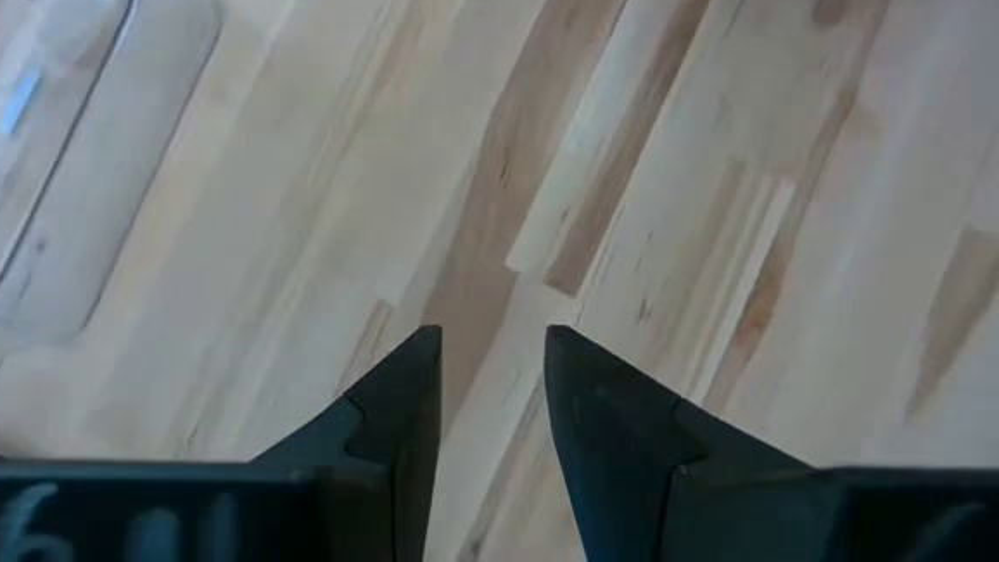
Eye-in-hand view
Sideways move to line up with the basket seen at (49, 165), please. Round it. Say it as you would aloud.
Twenty-five centimetres left
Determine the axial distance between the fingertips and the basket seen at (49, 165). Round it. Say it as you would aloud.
Twenty-three centimetres
